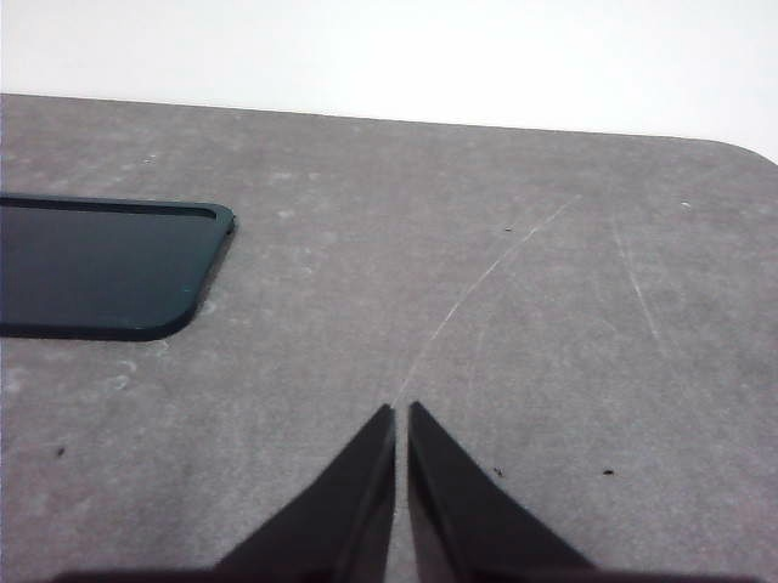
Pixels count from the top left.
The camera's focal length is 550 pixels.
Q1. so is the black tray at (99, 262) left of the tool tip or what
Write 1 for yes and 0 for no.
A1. 1

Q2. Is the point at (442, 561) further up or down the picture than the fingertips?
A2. down

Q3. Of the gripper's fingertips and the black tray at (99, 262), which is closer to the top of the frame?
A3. the black tray at (99, 262)

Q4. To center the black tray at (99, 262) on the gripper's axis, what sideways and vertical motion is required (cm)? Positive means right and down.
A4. -19.8, 4.3

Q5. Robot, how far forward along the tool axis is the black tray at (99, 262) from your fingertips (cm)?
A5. 24.2

